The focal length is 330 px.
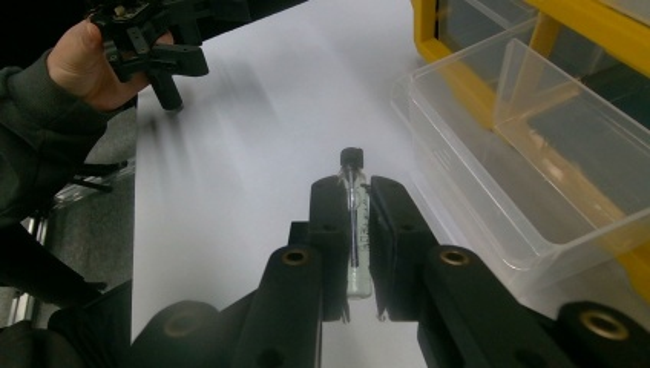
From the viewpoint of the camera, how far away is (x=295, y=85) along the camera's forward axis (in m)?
0.37

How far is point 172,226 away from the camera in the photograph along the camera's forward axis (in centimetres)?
30.0

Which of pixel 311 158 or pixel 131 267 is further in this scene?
pixel 131 267

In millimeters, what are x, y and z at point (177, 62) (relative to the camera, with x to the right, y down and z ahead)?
(-117, -96, 263)

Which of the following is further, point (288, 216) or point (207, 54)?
point (207, 54)

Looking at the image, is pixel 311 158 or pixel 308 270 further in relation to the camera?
pixel 311 158

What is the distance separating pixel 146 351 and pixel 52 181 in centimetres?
39.8

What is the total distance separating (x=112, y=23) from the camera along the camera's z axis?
280 mm

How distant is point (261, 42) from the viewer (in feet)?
1.44

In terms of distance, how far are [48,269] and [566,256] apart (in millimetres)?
609

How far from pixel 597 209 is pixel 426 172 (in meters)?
0.11

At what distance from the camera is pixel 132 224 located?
1.22 metres

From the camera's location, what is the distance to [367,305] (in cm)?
22.4

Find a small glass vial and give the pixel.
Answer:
(353,223)

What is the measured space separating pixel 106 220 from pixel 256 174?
1.23 metres

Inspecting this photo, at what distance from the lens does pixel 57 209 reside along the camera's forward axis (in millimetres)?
1360

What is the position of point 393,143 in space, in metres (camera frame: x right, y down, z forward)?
(0.061, -0.036, 0.295)

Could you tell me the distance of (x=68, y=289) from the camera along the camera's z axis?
1.663 ft
